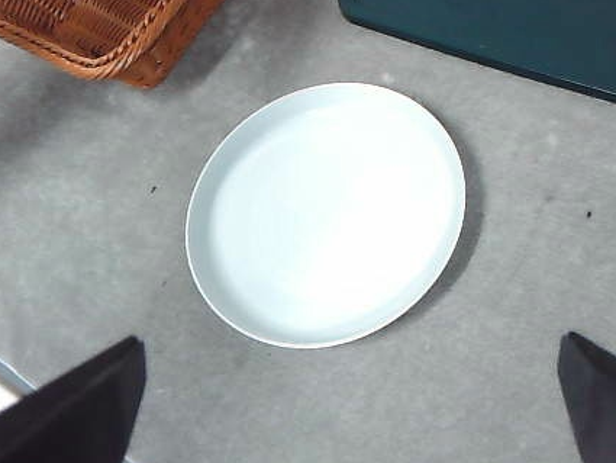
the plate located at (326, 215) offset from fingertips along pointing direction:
11.4 inches
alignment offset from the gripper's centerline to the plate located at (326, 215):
Left: 0.7 inches / down: 3.7 inches
